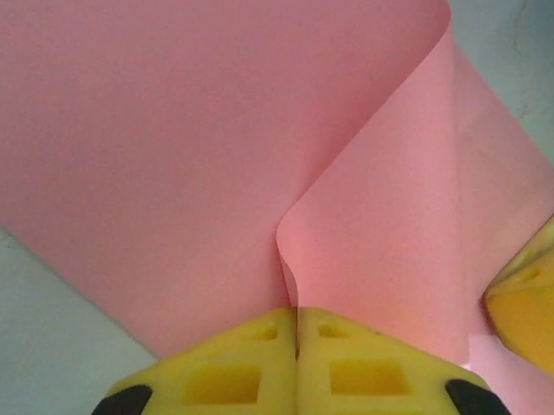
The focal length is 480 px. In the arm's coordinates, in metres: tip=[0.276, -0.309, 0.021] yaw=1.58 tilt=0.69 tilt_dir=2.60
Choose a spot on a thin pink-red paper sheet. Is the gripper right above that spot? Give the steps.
Thin pink-red paper sheet: at (176, 72)
Spot straight below the gripper: (288, 327)
Error right in the image ≈ -0.025 m
Error up in the image ≈ 0.051 m
Image right, in the arm's axes = (cos(yaw), sin(yaw)) = (cos(1.58), sin(1.58)) = (-0.009, 1.000)
Image up, in the arm's axes = (-sin(yaw), cos(yaw)) = (-1.000, -0.009)
Move = error right * image right + error up * image up = -0.025 * (-0.009, 1.000) + 0.051 * (-1.000, -0.009) = (-0.051, -0.025) m
New position = tip + move = (0.276, -0.309) + (-0.051, -0.025) = (0.225, -0.334) m
Distance to move = sqrt((-0.051)^2 + (-0.025)^2) = 0.057 m
Lined up (within 0.02 m)? 0.057 >= 0.02, so no
